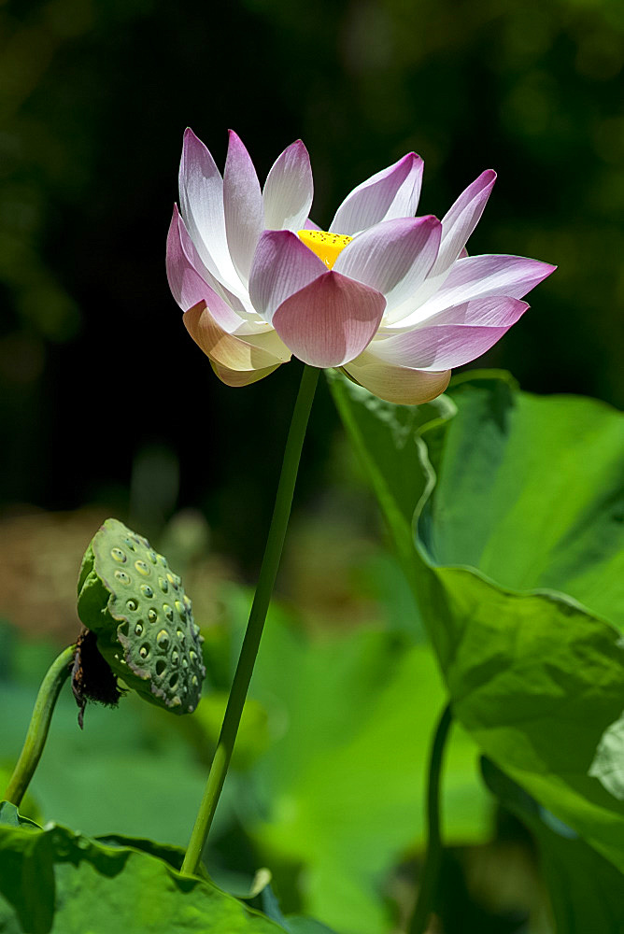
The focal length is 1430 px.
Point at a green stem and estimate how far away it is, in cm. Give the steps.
Position in the image: (253, 620)
Edge pixels: (190, 874), (313, 370)
Size in pixels = √((313 − 190)² + (874 − 370)²) = 519 px
Real size ≈ 24.2 cm
Distance from the camera = focal length × real size / size in pixels = 1430 × 24.2 / 519 = 66.7 cm
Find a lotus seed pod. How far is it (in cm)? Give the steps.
Position in the image: (141, 618)
Edge pixels: (100, 529), (186, 712)
Size in pixels = √((186 − 100)² + (712 − 529)²) = 202 px
Real size ≈ 9.3 cm
Distance from the camera = focal length × real size / size in pixels = 1430 × 9.3 / 202 = 65.8 cm
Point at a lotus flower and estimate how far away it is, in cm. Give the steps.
Position in the image: (335, 275)
Edge pixels: (167, 239), (523, 312)
Size in pixels = √((523 − 167)² + (312 − 239)²) = 363 px
Real size ≈ 17.5 cm
Distance from the camera = focal length × real size / size in pixels = 1430 × 17.5 / 363 = 68.9 cm
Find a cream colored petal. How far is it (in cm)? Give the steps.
Position in the image: (234, 345)
Edge pixels: (184, 323), (284, 362)
Size in pixels = √((284 − 184)² + (362 − 323)²) = 107 px
Real size ≈ 5.1 cm
Distance from the camera = focal length × real size / size in pixels = 1430 × 5.1 / 107 = 68.2 cm
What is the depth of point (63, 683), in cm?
69.8
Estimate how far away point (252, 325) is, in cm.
69.5
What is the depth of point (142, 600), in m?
0.656
